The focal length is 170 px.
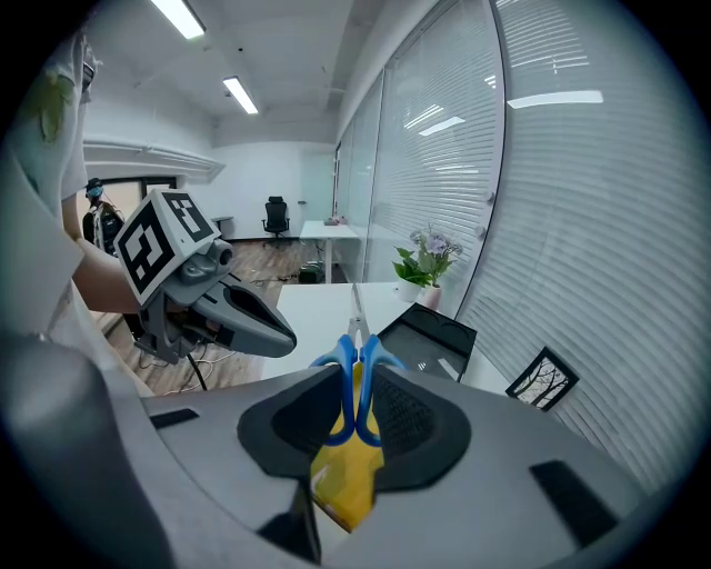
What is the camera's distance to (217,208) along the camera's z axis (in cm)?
343.1

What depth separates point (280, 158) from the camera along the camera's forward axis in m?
3.36

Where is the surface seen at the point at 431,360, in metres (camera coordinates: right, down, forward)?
(0.164, 0.171, 0.333)

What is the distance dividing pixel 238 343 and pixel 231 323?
0.02 meters

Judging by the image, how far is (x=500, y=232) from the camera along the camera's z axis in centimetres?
38.0

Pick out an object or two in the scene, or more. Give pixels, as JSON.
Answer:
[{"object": "scissors", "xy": [353, 373]}, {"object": "tray", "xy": [344, 493]}]

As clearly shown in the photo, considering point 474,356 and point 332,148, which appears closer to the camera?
point 474,356

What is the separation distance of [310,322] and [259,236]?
4.50 metres

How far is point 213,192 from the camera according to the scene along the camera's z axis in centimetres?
326.3

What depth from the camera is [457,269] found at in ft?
1.78

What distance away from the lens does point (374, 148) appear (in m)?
1.24

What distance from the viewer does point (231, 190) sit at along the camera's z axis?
11.073 ft

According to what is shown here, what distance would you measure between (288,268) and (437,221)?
2.66 metres

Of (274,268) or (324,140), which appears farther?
(324,140)

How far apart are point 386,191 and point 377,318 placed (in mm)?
968

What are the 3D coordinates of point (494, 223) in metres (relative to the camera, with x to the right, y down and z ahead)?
(0.402, -0.173, 0.394)

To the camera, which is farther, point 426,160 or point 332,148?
point 332,148

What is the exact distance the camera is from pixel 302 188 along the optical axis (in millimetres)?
3788
